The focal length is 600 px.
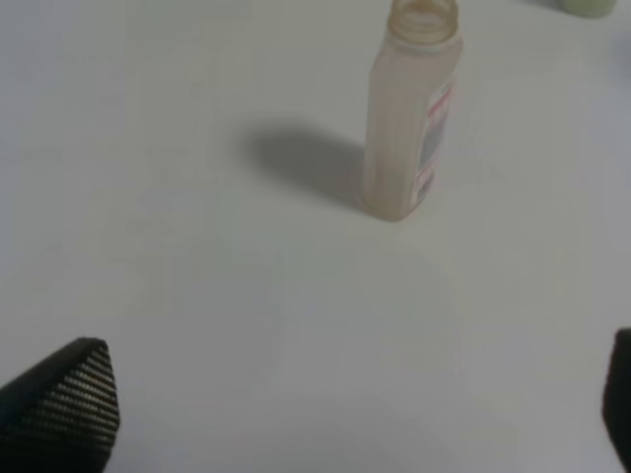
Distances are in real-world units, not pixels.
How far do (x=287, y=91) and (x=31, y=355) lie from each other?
0.266 m

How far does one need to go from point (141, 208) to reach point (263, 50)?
18.9 cm

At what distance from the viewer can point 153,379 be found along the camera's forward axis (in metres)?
0.324

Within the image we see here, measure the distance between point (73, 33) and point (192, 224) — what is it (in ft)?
0.824

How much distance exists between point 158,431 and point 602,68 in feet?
1.413

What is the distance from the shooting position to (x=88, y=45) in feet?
1.694

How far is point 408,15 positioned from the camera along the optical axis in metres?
0.299

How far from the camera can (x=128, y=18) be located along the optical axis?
21.34 inches

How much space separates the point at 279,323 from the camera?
13.58 inches

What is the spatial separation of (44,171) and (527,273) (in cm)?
33.1

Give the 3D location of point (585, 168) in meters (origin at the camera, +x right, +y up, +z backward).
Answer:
(0.187, 0.044, -0.419)

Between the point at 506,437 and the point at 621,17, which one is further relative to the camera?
the point at 621,17

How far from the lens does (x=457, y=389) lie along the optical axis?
31.8cm

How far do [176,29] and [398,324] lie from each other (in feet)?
1.123

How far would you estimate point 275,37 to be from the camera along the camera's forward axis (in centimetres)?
52.1

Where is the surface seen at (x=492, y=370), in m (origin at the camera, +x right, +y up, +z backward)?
(0.096, -0.074, -0.325)

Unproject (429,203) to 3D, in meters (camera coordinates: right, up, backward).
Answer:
(0.077, 0.020, -0.402)

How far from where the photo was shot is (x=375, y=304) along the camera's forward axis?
1.158 ft

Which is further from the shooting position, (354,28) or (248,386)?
(354,28)

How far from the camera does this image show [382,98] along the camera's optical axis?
1.058 feet
